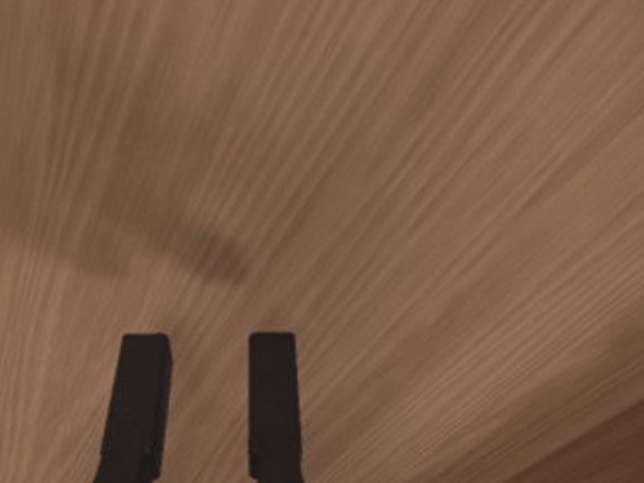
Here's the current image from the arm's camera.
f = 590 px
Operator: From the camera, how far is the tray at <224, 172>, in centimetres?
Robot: 10.7 cm
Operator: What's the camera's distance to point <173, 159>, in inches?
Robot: 4.1 in
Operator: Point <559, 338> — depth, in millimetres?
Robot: 138 mm
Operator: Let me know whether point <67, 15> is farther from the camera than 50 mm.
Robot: Yep
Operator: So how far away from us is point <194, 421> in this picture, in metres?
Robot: 0.159 m
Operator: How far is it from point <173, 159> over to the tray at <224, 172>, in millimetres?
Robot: 10 mm
